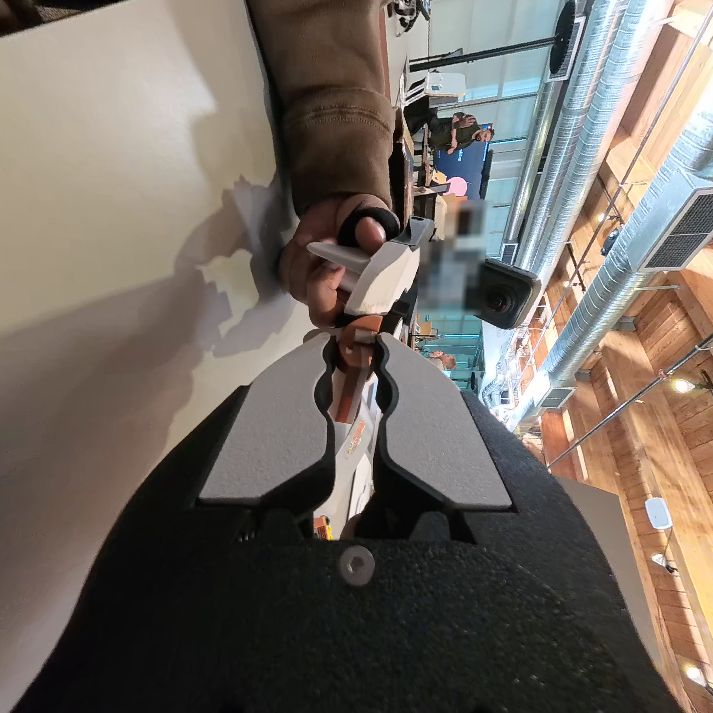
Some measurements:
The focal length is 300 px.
Between the point at (627, 39) and the point at (407, 407), the one that lies farther from the camera is the point at (627, 39).
Between the point at (651, 297) and the point at (637, 293), the lens is nearest to the point at (637, 293).
Of the point at (652, 79) and the point at (4, 257), the shallower in depth is the point at (4, 257).
